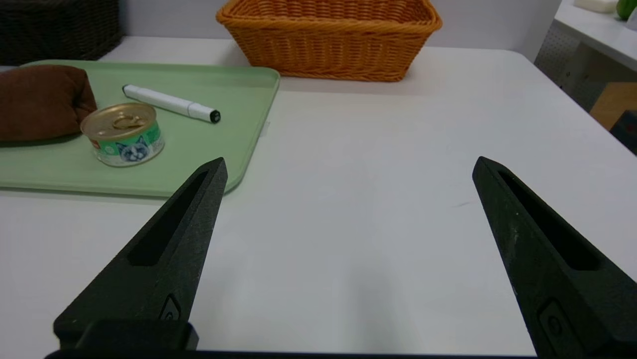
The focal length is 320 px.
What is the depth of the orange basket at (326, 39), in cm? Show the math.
Actual size ≈ 24.9 cm
Opposite edges: (235, 40), (425, 40)
Size in pixels = 425 - 235 = 190 px
Distance from the camera = focal length · actual size / size in pixels = 320 · 24.9 / 190 = 41.9 cm
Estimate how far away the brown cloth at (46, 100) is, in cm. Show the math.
Actual size ≈ 7.8 cm
Opposite edges: (46, 64), (48, 138)
Size in pixels = √((48 - 46)² + (138 - 64)²) = 74 px
Distance from the camera = focal length · actual size / size in pixels = 320 · 7.8 / 74 = 33.7 cm
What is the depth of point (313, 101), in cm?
42.2
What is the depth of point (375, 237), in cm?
25.6
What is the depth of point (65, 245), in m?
0.245
